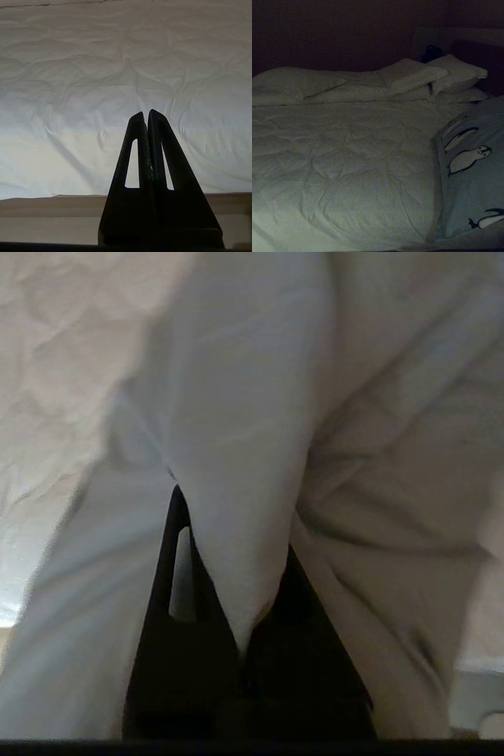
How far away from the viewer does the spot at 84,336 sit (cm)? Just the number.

67.6

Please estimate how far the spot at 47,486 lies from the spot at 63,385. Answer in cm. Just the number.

16.2

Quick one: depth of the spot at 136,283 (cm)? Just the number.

65.6

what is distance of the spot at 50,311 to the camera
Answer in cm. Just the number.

72.4

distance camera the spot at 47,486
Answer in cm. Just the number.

63.0

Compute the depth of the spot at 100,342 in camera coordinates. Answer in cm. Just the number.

65.7

